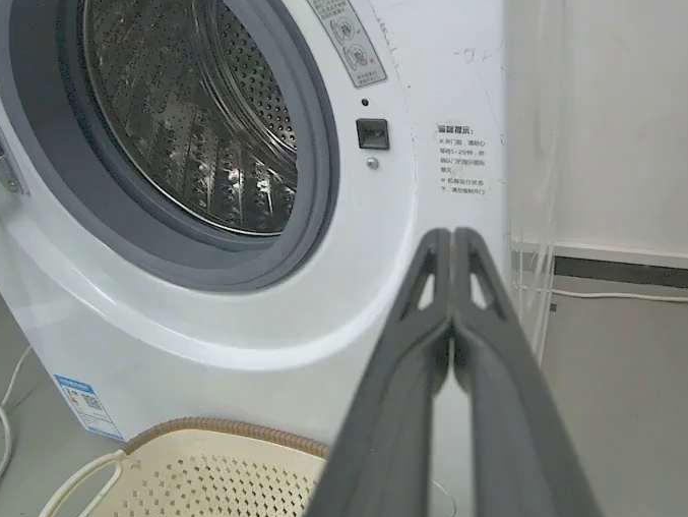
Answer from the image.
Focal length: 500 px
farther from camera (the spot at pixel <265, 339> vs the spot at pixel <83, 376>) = The spot at pixel <83, 376>
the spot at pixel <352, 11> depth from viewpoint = 30 cm
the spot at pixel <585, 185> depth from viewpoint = 79 cm
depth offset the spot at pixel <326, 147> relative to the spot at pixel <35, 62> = -12 cm
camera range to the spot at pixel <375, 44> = 31 cm
